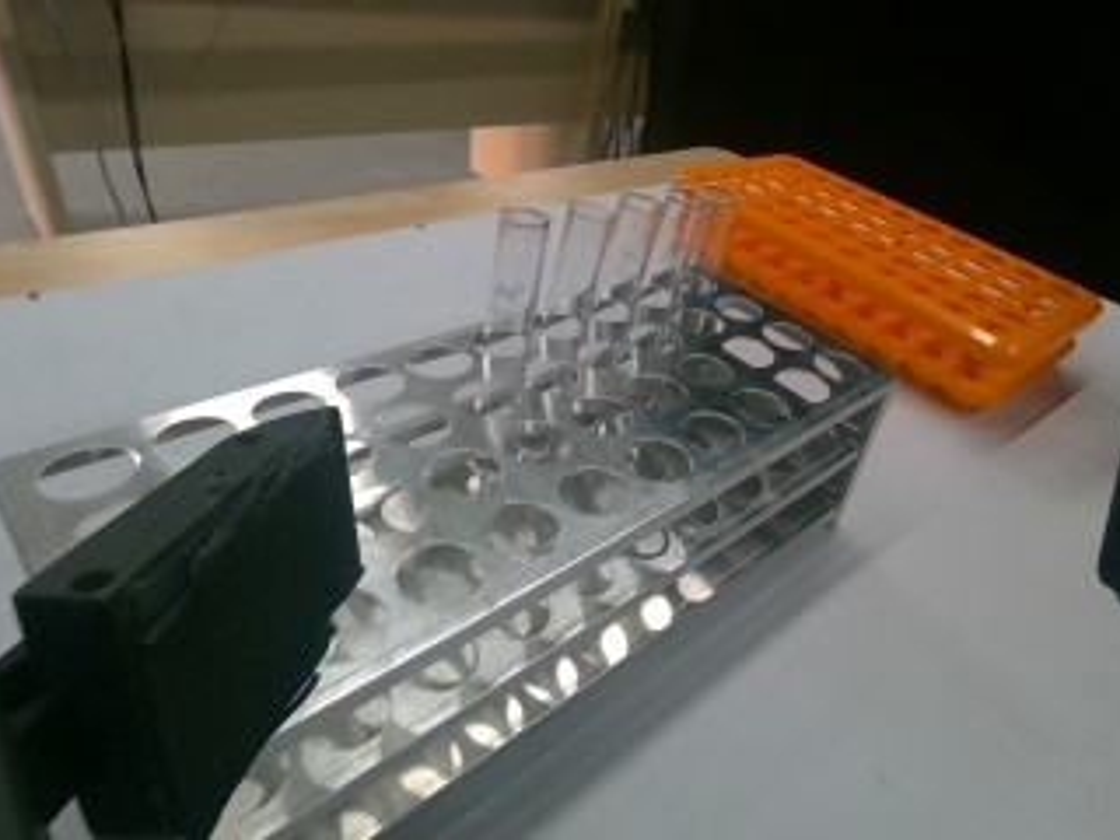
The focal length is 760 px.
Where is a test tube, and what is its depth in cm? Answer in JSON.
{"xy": [519, 243], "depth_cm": 23.5}
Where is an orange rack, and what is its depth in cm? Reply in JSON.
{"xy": [932, 302], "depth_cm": 39.3}
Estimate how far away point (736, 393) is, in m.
0.244
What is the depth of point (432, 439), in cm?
20.2
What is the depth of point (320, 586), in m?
0.079
